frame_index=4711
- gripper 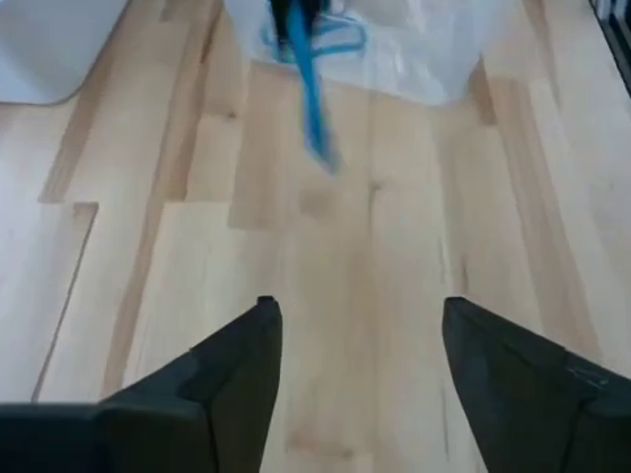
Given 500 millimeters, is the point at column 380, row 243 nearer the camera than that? yes
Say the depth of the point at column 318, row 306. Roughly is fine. Estimated at 236 millimeters.
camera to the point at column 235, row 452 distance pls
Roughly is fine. About 70 millimeters.
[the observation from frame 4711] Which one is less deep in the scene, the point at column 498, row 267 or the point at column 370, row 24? The nearer one is the point at column 498, row 267.
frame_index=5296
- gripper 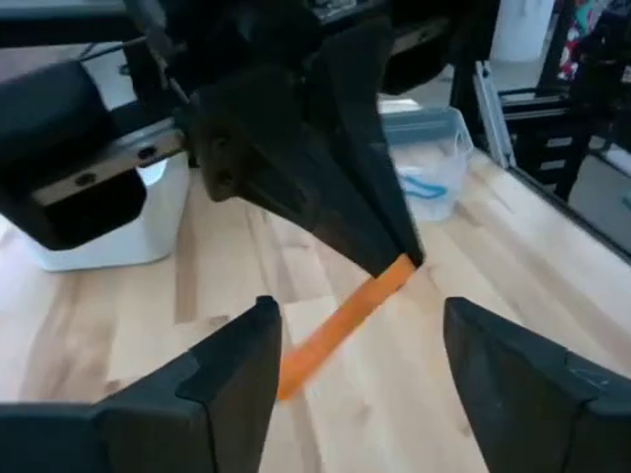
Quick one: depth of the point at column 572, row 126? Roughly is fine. About 658 millimeters from the camera.
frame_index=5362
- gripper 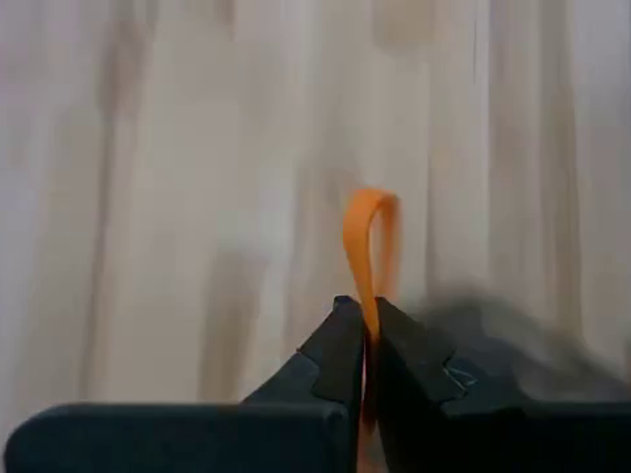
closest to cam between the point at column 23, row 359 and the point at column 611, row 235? It's the point at column 23, row 359.
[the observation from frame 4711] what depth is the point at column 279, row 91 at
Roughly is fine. Roughly 318 millimeters from the viewpoint.
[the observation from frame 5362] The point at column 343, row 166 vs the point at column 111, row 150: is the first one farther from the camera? yes
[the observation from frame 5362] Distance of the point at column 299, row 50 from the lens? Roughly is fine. Around 263 millimeters.
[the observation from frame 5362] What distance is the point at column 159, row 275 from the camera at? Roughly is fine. The point at column 159, row 275 sits about 224 millimeters away.
